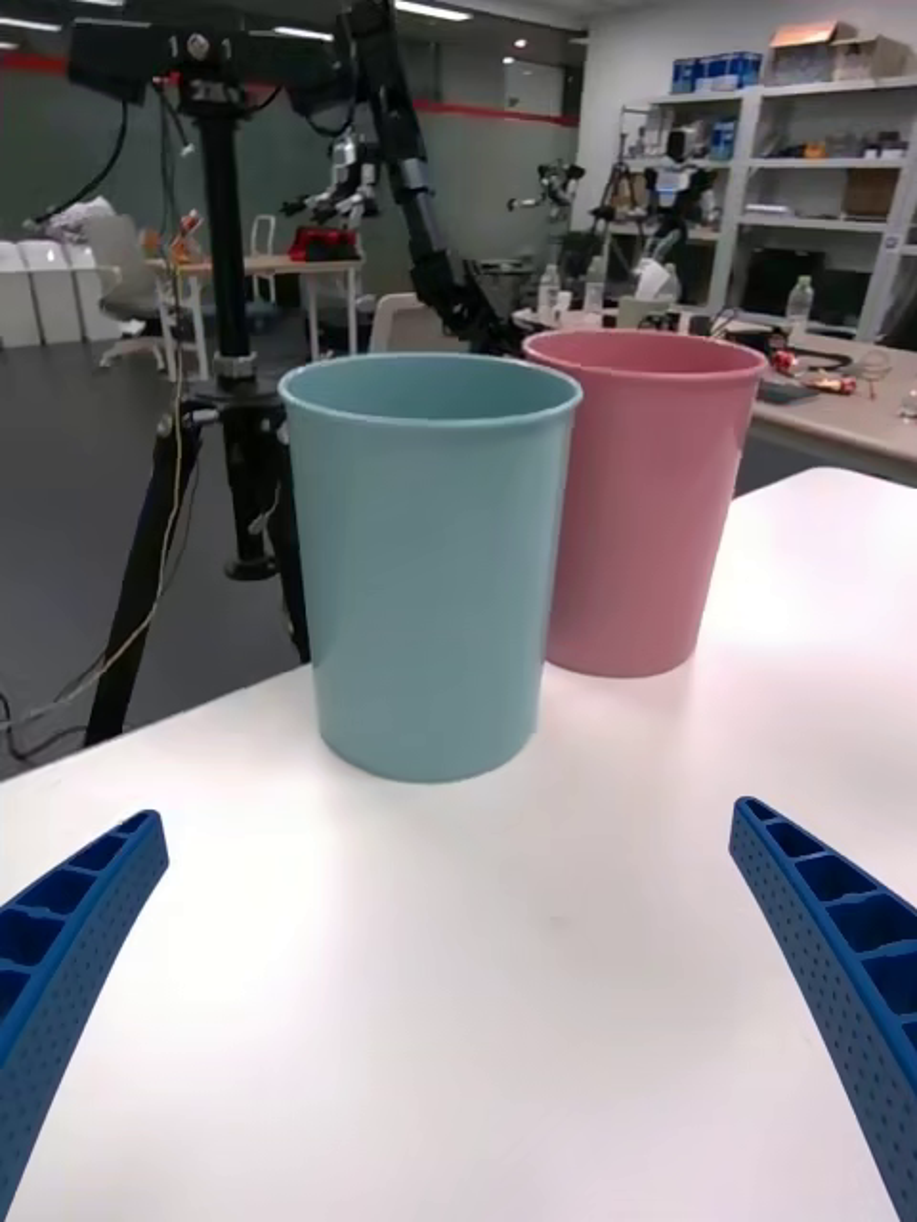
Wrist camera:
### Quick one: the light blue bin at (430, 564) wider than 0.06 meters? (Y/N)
Y.

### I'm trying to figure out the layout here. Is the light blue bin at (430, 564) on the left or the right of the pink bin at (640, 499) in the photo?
Left.

